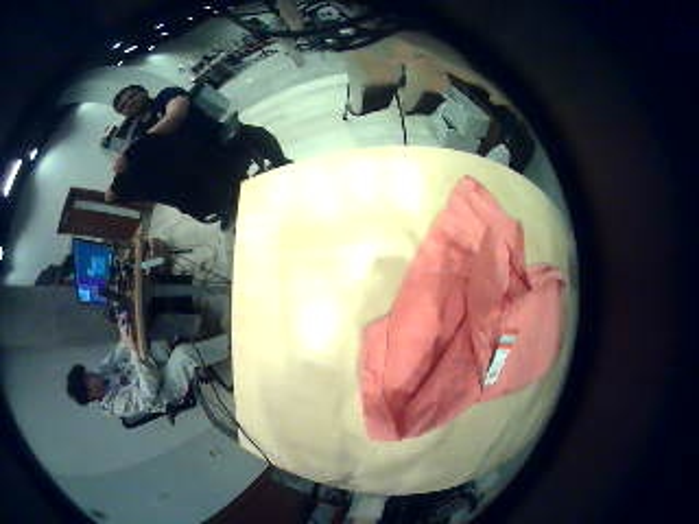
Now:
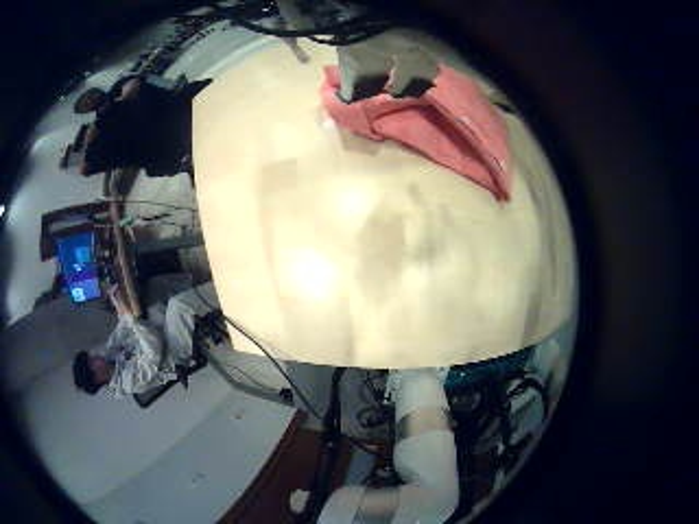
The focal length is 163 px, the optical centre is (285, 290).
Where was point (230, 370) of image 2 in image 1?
[214, 409]
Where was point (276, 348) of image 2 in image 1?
[277, 460]
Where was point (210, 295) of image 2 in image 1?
[215, 351]
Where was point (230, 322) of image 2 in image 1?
[242, 432]
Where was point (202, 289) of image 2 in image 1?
[209, 345]
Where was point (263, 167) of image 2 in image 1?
[305, 359]
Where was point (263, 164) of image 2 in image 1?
[305, 357]
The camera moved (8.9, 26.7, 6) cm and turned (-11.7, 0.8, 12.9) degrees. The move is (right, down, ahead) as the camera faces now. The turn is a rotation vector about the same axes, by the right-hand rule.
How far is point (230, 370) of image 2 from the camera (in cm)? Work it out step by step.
Same point in image 1: (214, 409)
Lens distortion: too large to triangulate
Estimated depth ≈ 180.8 cm
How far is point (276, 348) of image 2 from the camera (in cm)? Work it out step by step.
Same point in image 1: (277, 460)
Lens distortion: too large to triangulate
Estimated depth ≈ 34.2 cm
